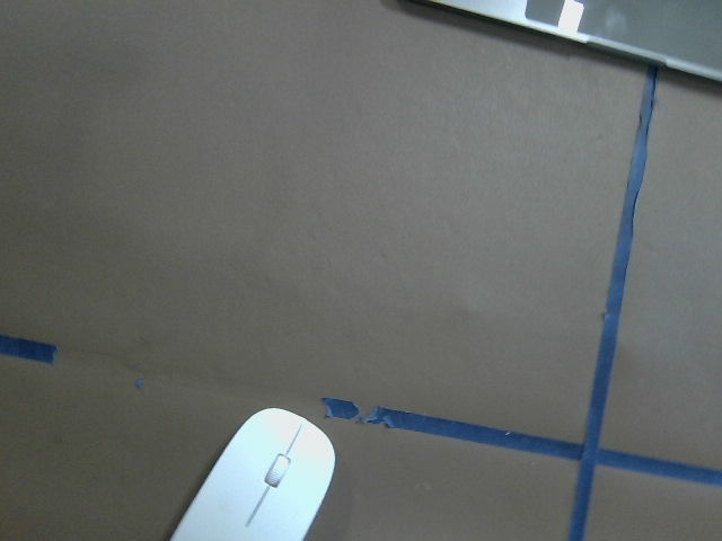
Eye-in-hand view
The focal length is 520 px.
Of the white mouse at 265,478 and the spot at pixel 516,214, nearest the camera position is the white mouse at 265,478.
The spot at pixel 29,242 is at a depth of twenty-eight centimetres.
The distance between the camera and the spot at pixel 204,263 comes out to twenty-nine centimetres.
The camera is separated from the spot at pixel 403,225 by thirty-one centimetres.
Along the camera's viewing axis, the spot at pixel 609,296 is thirty-two centimetres out.
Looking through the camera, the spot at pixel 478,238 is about thirty-one centimetres away.
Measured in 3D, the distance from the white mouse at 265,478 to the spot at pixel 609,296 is twenty-two centimetres.
